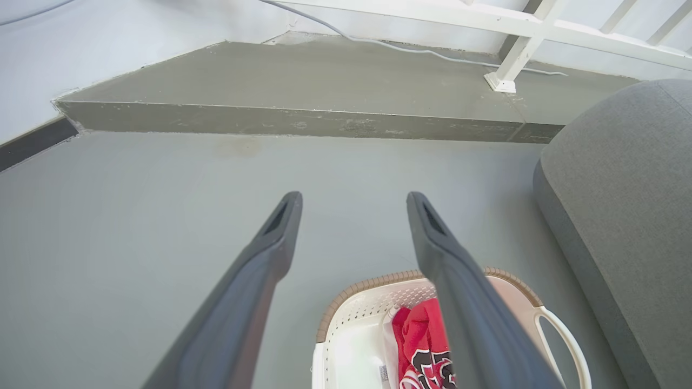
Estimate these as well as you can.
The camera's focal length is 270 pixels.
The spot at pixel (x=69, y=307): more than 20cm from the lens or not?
yes

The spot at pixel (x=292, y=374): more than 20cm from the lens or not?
yes

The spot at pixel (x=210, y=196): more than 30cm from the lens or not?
yes

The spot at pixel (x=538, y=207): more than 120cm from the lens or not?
no

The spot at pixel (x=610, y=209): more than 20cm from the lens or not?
yes

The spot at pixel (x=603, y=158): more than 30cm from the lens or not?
yes

